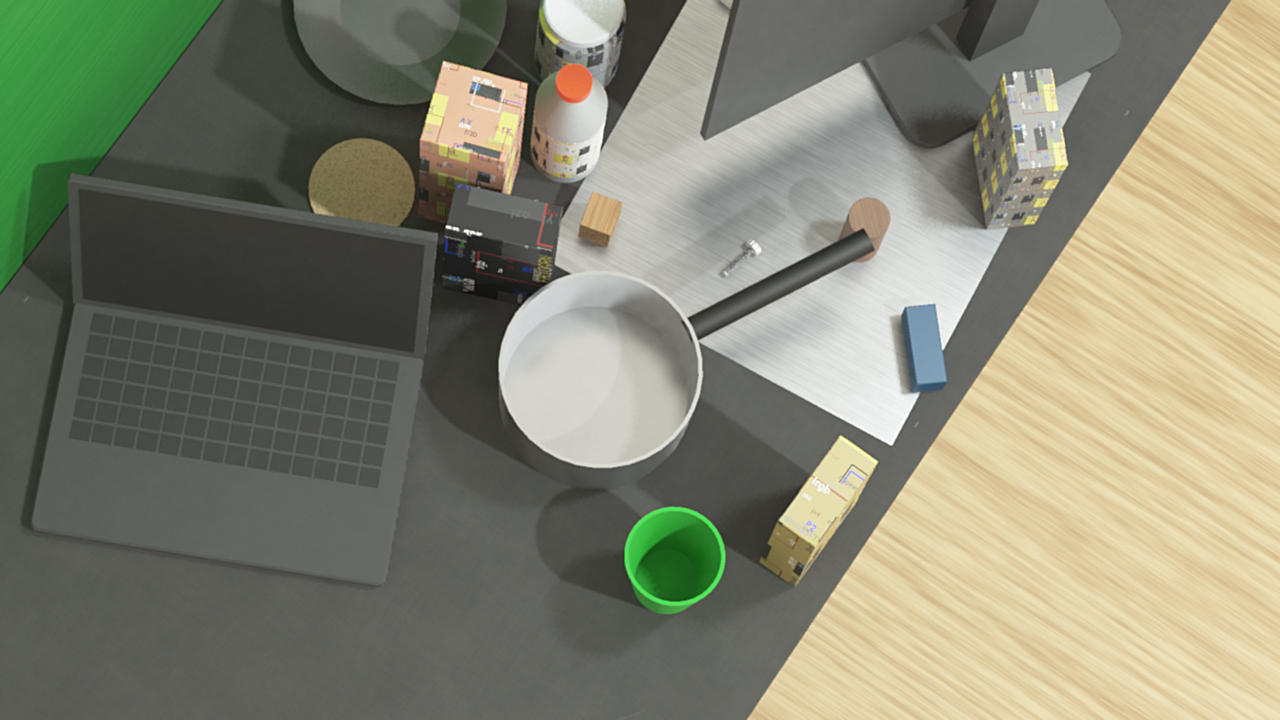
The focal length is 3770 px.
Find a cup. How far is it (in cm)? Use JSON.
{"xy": [673, 559], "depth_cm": 319.9}
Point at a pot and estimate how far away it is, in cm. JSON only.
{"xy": [621, 367], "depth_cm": 323.9}
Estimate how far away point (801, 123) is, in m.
3.310
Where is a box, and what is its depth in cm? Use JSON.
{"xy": [1019, 148], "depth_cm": 313.2}
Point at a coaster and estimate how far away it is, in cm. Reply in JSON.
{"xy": [362, 183], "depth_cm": 326.7}
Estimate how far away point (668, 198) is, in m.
3.285
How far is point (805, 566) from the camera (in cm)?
312.2
